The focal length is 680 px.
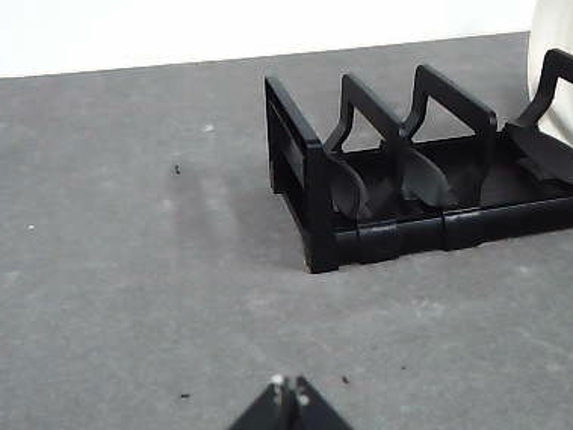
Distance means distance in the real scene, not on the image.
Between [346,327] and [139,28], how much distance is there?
49.7cm

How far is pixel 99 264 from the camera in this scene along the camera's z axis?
401 mm

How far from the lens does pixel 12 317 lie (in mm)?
358

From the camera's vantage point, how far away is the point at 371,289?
366 millimetres

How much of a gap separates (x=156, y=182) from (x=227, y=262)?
123mm

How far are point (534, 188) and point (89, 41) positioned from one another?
0.486m

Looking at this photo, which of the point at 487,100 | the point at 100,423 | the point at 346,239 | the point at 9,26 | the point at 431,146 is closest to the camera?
the point at 100,423

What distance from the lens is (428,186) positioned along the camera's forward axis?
41.1 centimetres

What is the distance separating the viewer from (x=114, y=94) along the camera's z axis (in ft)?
2.181

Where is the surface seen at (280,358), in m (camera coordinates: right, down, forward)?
(-0.003, 0.068, 0.321)

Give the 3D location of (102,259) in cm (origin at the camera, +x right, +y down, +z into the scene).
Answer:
(-10.9, 2.6, 40.4)

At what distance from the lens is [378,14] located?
767 mm

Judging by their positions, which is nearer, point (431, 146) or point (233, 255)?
point (233, 255)

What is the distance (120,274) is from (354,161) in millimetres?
183

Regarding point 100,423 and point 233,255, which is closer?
point 100,423

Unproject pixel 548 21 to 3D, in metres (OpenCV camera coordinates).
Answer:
(0.185, -0.136, 0.499)

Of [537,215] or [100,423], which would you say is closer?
[100,423]

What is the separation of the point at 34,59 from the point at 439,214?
1.656 feet

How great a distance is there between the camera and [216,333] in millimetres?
339

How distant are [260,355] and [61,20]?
1.691ft

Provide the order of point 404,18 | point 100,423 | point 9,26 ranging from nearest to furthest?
point 100,423, point 9,26, point 404,18

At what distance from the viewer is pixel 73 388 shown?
30.8cm

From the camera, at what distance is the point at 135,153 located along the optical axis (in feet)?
1.776
